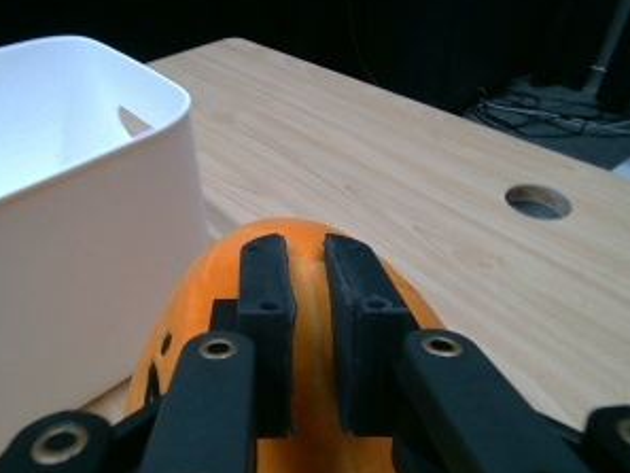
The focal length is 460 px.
Q: Depth of the point at column 571, row 179 from the viewer, in centimeters? Leave out the unit.
A: 42.4
Q: I need to know if the point at column 109, row 401 is closer than 40 cm to the camera. Reply YES or NO.
A: YES
Q: which of the point at column 550, row 272 and the point at column 32, row 278 does the camera see from farther away
A: point at column 550, row 272
Q: the point at column 586, row 302 further than 20 cm from cam
Reply YES or NO.
A: YES
Q: Is it the point at column 191, row 378 or the point at column 109, row 219 that's farther from the camera?
A: point at column 109, row 219
Q: how far the point at column 191, row 378 from the point at column 586, row 302
In centimeters, please. Leave out the unit.
A: 32.1
Q: how far is it the point at column 32, row 278 to the point at column 571, row 179
In centimeters, please. Leave out the unit.
A: 42.2
